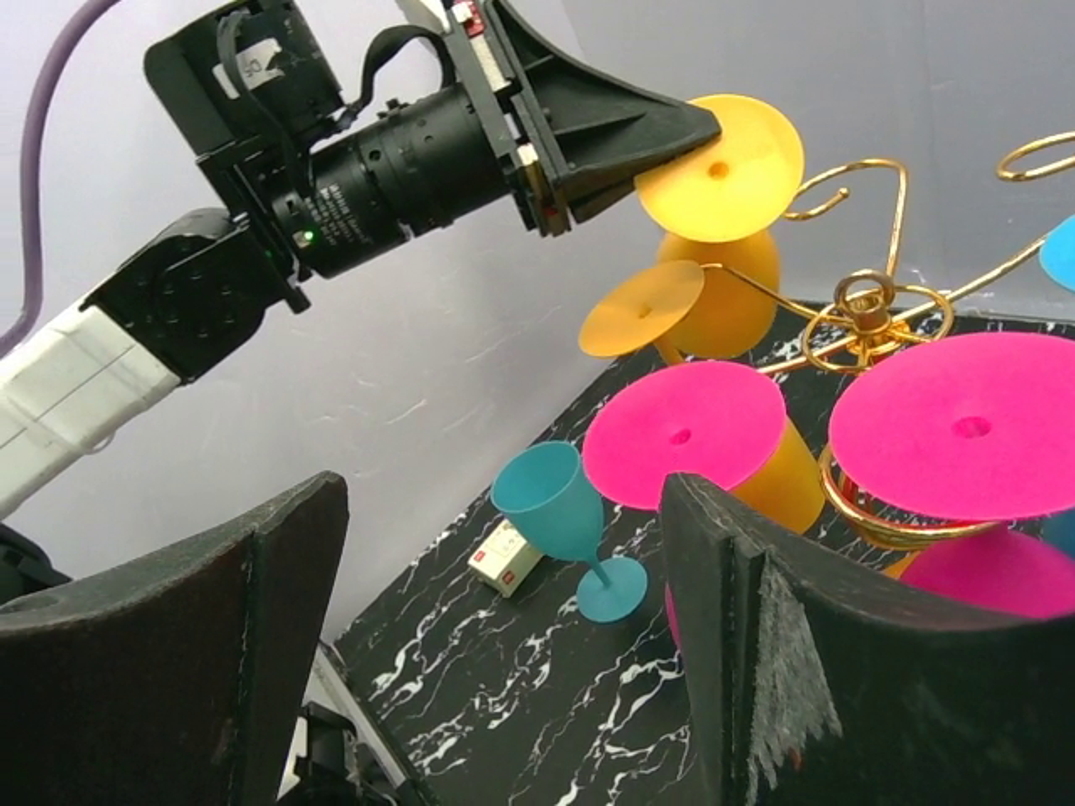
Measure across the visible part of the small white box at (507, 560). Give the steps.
Real size ≈ 6.0 cm
Endpoints: (484, 541), (525, 576)
Apparent size = √((525 - 484)² + (576 - 541)²) = 54 px
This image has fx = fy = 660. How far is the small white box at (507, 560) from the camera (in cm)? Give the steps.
Distance from the camera = focal length · real size / apparent size = 660 · 6.0 / 54 = 73.3 cm
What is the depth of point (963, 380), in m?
0.195
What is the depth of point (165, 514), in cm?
69.2
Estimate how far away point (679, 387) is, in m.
0.260
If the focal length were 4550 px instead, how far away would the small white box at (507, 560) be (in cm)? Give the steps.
Distance from the camera = focal length · real size / apparent size = 4550 · 6.0 / 54 = 505.6 cm
